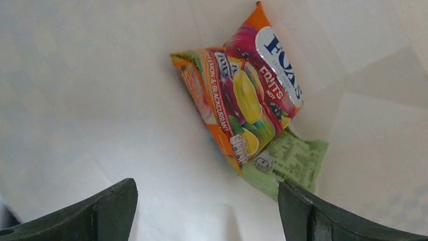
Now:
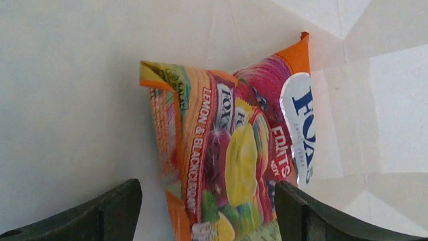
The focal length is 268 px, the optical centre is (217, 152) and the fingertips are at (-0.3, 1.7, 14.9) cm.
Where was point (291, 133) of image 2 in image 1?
[272, 68]
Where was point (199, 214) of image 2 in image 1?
[231, 130]
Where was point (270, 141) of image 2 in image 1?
[261, 78]
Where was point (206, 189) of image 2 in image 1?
[229, 114]
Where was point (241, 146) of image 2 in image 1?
[242, 84]
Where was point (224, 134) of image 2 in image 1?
[228, 79]
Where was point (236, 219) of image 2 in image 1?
[256, 131]
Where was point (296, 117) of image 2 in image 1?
[271, 56]
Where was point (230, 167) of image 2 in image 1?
[240, 99]
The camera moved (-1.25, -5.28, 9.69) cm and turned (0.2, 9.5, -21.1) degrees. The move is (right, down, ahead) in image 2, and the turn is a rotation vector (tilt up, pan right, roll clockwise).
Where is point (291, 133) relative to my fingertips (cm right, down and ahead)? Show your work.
Match in image 1: (272, 68)
Lens distortion: small
Without the rotation = (272, 68) rotated by (-0.2, -9.5, 21.1) degrees = (253, 88)
Disparity in y = 88 − 133 = -45 px
Pixels from centre = 88 − 152 = -64 px
Depth = (focal length × move down − pixels from centre × move ahead) / disparity = (268 × (-5.28) − (-64) × 9.69) / (-45) = (-1415.04 − (-620.16)) / (-45) = -794.88 / (-45) = 17.7 cm
Right of the camera = (x − centre x) × depth / focal length = (291 − 217) × 17.7 / 268 = 4.9 cm
Down from the camera = (y − centre y) × depth / focal length = (133 − 152) × 17.7 / 268 = -1.3 cm
From the fingertips = (right, down, depth) − fingertips = (4.9, -1.3, 17.7) − (-0.3, 1.7, 14.9) = (5.2, -3.0, 2.8) cm
Is that point where the fingertips would close? no
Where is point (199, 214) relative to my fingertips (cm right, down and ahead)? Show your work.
Match in image 1: (231, 130)
Lens distortion: small
Without the rotation = (231, 130) rotated by (-0.2, -9.5, 21.1) degrees = (194, 129)
Disparity in y = 129 − 214 = -85 px
Pixels from centre = 129 − 152 = -23 px
Depth = (focal length × move down − pixels from centre × move ahead) / disparity = (268 × (-5.28) − (-23) × 9.69) / (-85) = (-1415.04 − (-222.87)) / (-85) = -1192.17 / (-85) = 14.0 cm
Right of the camera = (x − centre x) × depth / focal length = (199 − 217) × 14.0 / 268 = -0.9 cm
Down from the camera = (y − centre y) × depth / focal length = (214 − 152) × 14.0 / 268 = 3.2 cm
From the fingertips = (right, down, depth) − fingertips = (-0.9, 3.2, 14.0) − (-0.3, 1.7, 14.9) = (-0.6, 1.5, -0.9) cm
Is that point where the fingertips would close? yes
